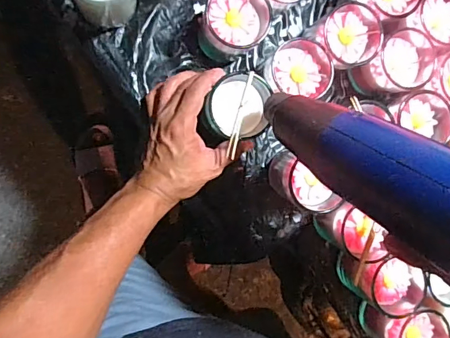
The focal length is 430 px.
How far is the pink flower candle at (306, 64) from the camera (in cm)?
52.6
